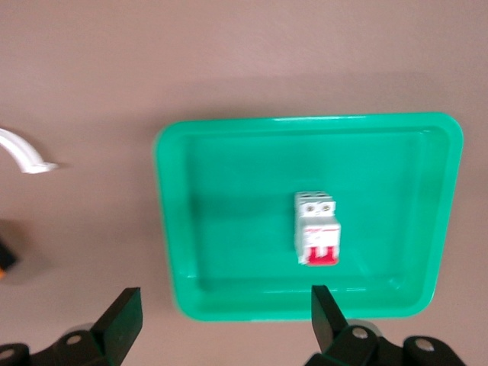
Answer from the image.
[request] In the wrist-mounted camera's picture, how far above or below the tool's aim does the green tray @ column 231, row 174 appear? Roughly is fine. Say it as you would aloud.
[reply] up forty-eight millimetres
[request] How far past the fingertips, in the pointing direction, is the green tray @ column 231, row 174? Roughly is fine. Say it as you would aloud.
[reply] two hundred millimetres
